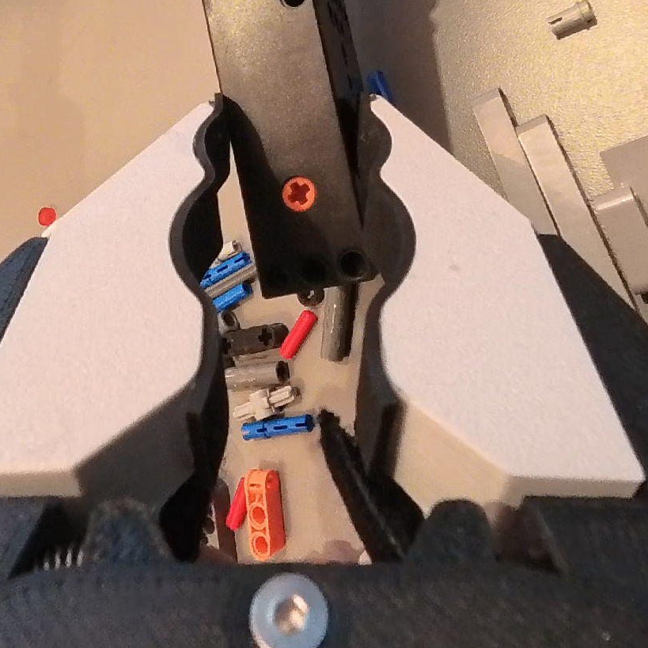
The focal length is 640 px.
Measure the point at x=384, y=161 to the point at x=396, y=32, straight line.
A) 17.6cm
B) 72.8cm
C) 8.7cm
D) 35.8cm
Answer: C
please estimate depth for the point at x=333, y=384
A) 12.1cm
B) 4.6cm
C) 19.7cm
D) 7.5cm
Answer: C
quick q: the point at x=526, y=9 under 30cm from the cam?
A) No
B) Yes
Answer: B
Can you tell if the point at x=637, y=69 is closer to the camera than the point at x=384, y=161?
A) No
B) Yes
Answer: A
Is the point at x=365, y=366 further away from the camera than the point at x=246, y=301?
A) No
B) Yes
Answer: A
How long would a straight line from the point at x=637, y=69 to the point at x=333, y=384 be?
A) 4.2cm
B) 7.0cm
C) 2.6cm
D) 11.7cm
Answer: D
